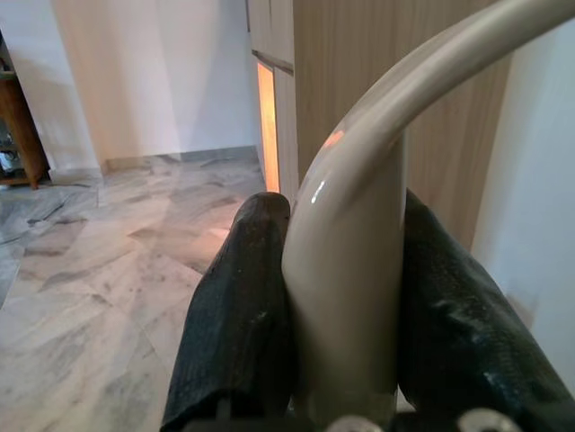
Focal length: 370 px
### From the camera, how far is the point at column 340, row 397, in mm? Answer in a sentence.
From where the picture was taken, the point at column 340, row 397 is about 64 mm away.

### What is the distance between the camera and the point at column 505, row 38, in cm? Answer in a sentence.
The z-distance from the camera to the point at column 505, row 38 is 6.8 cm.

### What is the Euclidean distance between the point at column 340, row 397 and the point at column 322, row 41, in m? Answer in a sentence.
Taking depth into account, the point at column 340, row 397 and the point at column 322, row 41 are 0.706 m apart.

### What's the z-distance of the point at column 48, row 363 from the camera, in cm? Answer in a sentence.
In camera coordinates, the point at column 48, row 363 has a depth of 107.2 cm.

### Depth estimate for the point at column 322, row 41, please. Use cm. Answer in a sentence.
Measured from the camera, the point at column 322, row 41 is 67.4 cm away.

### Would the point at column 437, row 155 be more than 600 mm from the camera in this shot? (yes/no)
yes

